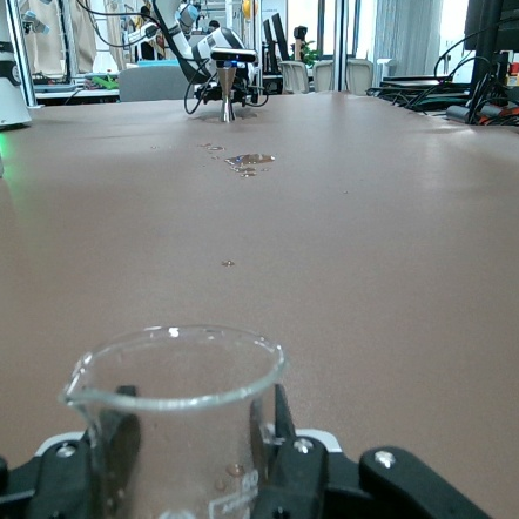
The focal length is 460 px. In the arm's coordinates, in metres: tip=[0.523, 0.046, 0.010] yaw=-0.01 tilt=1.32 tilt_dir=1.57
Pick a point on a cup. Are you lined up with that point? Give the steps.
Cup: at (210, 425)
Going straight down, the gripper lands at: (198, 404)
Gap right in the image ≈ 0.006 m
Gap up in the image ≈ -0.032 m
Image right, in the arm's axes = (cos(yaw), sin(yaw)) = (cos(-0.01), sin(-0.01)) = (1.000, -0.010)
Image up, in the arm's axes = (-sin(yaw), cos(yaw)) = (0.010, 1.000)
Move = gap right · image right + gap up · image up = 0.006 · (1.000, -0.010) + (-0.032) · (0.010, 1.000) = (0.006, -0.032) m
Goal = tip + move = (0.523, 0.046) + (0.006, -0.032) = (0.529, 0.014) m
Distance to move = √(0.006² + (-0.032)²) = 0.033 m
Lined up (within 0.02 m)? 0.033 ≥ 0.02, so no
